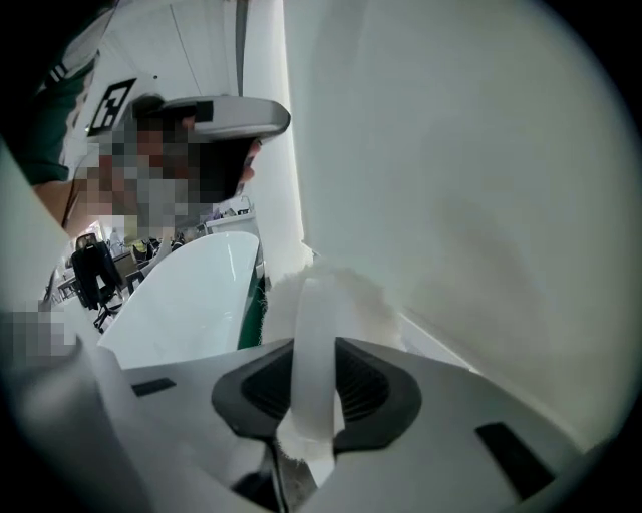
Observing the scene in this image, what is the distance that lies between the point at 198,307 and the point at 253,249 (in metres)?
0.44

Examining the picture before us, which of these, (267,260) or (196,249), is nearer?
(267,260)

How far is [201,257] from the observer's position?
0.79 meters

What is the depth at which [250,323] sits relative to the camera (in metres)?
0.46

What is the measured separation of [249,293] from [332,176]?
0.43 m

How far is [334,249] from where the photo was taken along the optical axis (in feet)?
1.41

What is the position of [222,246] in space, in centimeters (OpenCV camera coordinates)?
(-63.9, -8.4, 88.1)

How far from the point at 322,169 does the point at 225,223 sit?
1.24 m

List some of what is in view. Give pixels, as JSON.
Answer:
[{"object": "white duster handle", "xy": [312, 332]}]

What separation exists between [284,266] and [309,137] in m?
0.47

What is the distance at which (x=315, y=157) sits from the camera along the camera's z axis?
0.40m

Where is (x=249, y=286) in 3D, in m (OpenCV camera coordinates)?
(-0.227, 0.083, 0.451)

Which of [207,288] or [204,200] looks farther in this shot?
[207,288]

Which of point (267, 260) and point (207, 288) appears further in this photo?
point (207, 288)

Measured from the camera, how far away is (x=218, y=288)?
76.9cm

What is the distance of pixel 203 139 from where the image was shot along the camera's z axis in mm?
85

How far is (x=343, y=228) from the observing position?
37.5cm

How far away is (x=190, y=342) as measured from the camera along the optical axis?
556 millimetres
